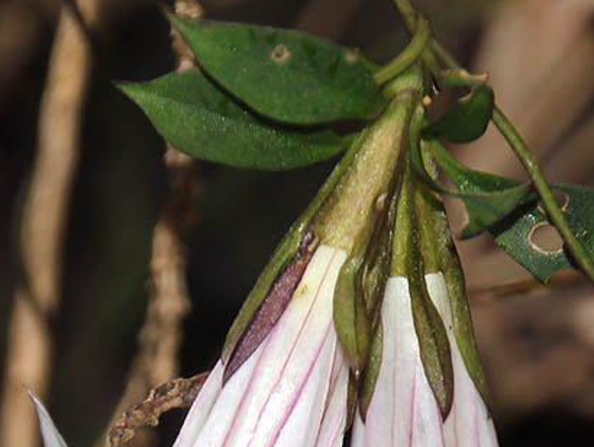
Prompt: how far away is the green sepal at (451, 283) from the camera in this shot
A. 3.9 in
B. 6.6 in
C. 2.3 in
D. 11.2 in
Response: B.

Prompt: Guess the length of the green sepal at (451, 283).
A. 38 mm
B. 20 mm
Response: B.

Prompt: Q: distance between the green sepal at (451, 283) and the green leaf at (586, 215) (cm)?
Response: 1.3 cm

